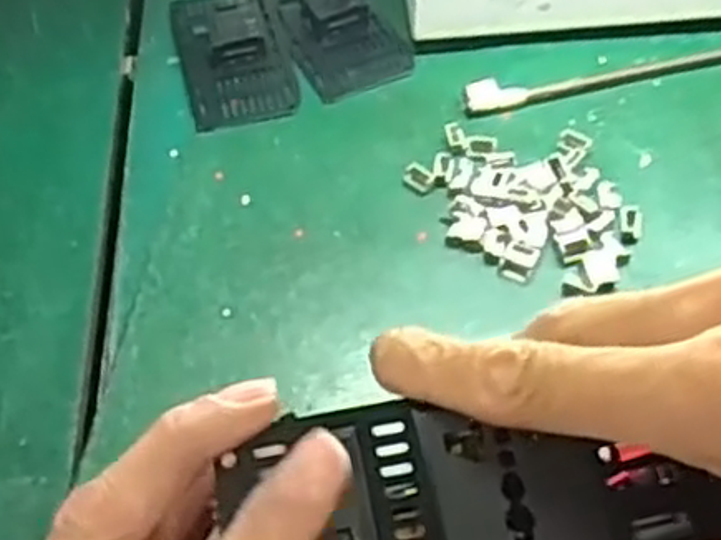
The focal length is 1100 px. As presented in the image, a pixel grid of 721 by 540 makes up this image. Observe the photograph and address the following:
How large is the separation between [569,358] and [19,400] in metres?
0.401

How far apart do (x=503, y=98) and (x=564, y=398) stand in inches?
18.55

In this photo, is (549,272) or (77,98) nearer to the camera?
(549,272)

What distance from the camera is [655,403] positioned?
9.21 inches

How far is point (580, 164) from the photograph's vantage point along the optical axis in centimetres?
65.6

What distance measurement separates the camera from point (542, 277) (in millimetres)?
606

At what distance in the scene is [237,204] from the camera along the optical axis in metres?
0.653

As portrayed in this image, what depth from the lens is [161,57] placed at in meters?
0.743

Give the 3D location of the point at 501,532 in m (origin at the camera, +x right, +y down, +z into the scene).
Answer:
(0.033, 0.062, 0.262)

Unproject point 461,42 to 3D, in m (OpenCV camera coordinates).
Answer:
(0.066, -0.150, 0.733)

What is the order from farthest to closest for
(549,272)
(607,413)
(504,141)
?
(504,141), (549,272), (607,413)

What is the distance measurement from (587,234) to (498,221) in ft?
0.163

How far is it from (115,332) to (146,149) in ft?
0.467

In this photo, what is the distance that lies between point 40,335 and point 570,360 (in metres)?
0.418

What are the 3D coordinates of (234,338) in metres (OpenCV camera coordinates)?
(-0.068, 0.037, 0.590)

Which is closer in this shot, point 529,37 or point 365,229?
point 365,229

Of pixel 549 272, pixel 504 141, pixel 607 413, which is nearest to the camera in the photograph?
pixel 607 413

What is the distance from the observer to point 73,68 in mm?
741

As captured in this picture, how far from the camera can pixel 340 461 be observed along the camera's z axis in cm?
24.1

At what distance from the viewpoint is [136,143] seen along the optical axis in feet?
2.267

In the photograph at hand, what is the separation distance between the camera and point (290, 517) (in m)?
0.235

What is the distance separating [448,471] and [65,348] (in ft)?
1.233

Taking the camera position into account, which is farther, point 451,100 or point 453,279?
point 451,100
